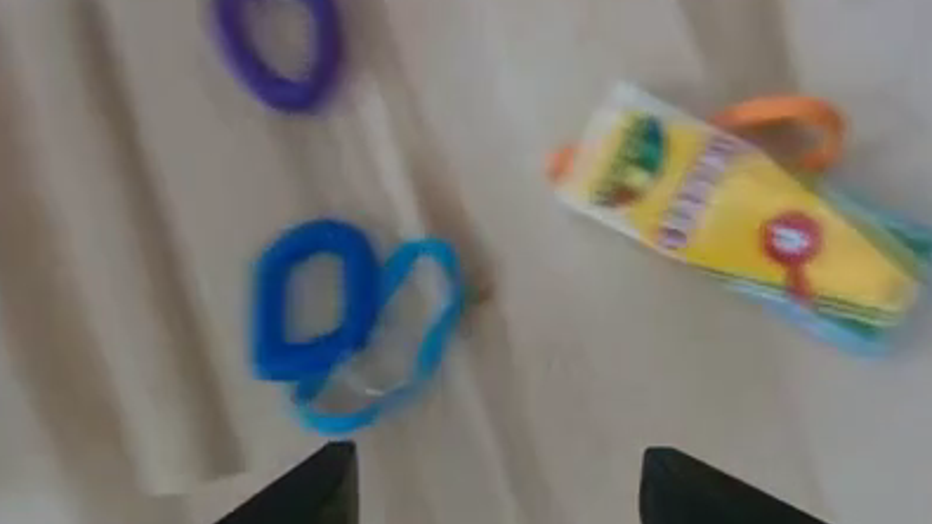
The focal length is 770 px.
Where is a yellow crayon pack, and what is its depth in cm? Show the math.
Location: (661, 175)
Opposite edges: (582, 142), (916, 302)
Apparent size = sqrt((916 - 582)^2 + (302 - 142)^2) = 370 px
Actual size ≈ 9.7 cm
Depth = focal length * actual size / apparent size = 770 * 9.7 / 370 = 20.2 cm
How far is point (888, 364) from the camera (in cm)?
21.2
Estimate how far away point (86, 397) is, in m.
0.285
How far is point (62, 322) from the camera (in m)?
0.286
